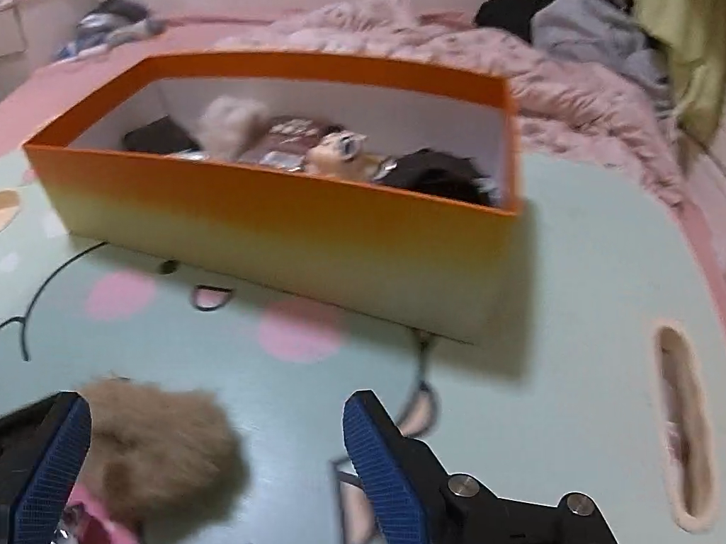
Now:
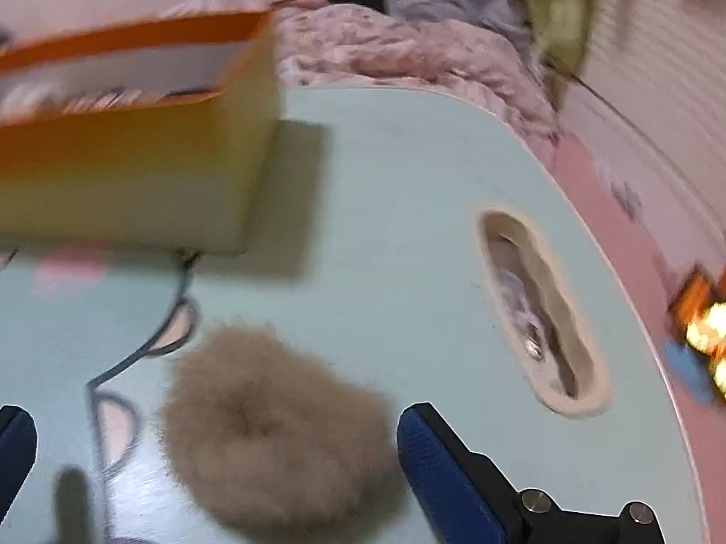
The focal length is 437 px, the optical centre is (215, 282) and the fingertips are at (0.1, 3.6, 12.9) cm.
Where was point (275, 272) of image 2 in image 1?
[503, 371]
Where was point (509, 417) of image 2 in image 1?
[651, 526]
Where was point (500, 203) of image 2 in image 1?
[671, 319]
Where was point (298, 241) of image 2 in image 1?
[519, 337]
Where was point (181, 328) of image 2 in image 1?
[423, 417]
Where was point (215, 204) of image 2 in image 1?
[469, 301]
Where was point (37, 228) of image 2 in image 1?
[253, 273]
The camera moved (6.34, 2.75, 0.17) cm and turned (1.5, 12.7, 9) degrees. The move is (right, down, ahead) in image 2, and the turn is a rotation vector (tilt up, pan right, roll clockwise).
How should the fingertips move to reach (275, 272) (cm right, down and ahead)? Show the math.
Same point in image 1: (503, 371)
Lens distortion: too large to triangulate
Depth by eye ≈ 16.8 cm
Right of the camera = (x − centre x) × depth / focal length = (275 − 215) × 16.8 / 437 = 2.3 cm
Down from the camera = (y − centre y) × depth / focal length = (272 − 282) × 16.8 / 437 = -0.4 cm
From the fingertips = (right, down, depth) − fingertips = (2.3, -0.4, 16.8) − (0.1, 3.6, 12.9) = (2.2, -4.0, 3.9) cm
Between the fingers? no
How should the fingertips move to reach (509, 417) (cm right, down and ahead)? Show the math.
Same point in image 1: (651, 526)
Lens distortion: too large to triangulate
Depth by eye ≈ 11.0 cm
Right of the camera ≈ 9.3 cm
Down from the camera ≈ 4.2 cm
From the fingertips = (right, down, depth) − fingertips = (9.3, 4.2, 11.0) − (0.1, 3.6, 12.9) = (9.2, 0.6, -1.9) cm
Between the fingers? no
